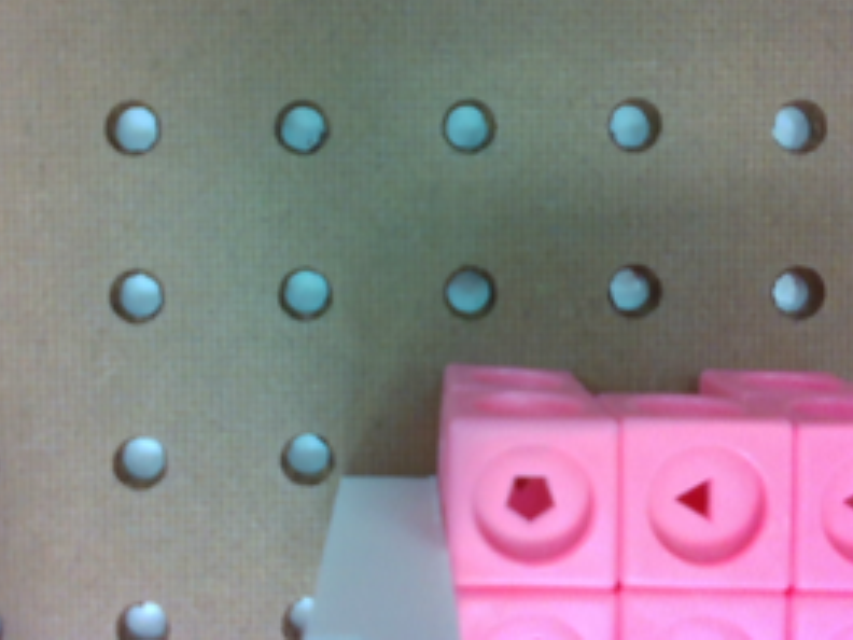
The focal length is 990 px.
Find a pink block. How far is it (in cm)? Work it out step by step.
Position in the image: (705, 463)
Endpoints: (621, 492), (789, 492)
Apparent size = 789 - 621 = 168 px
Real size ≈ 1.9 cm
Distance from the camera = focal length × real size / apparent size = 990 × 1.9 / 168 = 11.2 cm
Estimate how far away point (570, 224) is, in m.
0.15
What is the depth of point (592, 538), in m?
0.12
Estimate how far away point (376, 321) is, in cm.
15.2
